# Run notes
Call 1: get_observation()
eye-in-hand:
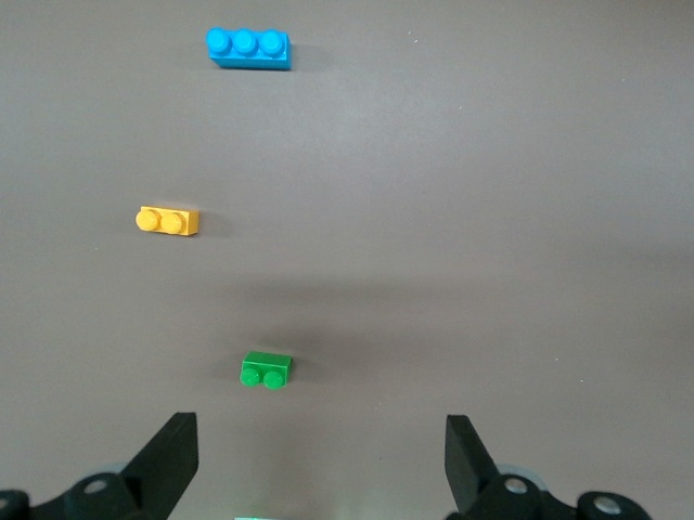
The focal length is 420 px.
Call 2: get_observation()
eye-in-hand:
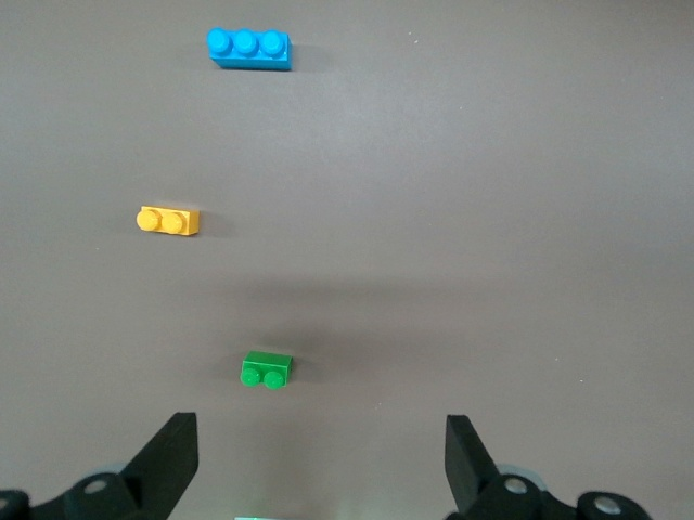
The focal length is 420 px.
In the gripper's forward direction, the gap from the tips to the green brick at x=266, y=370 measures 405mm.
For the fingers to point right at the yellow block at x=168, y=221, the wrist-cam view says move up.
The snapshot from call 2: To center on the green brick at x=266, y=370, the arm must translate left.
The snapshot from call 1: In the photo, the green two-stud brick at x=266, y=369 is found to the left of the gripper.
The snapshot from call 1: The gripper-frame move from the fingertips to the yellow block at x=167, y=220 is 222mm to the left, 86mm up and 375mm forward.
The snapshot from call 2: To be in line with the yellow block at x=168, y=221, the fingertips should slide 221mm to the left.
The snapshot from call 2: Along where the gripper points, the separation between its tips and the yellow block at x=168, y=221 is 376mm.
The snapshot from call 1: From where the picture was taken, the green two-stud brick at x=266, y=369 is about 579mm away.
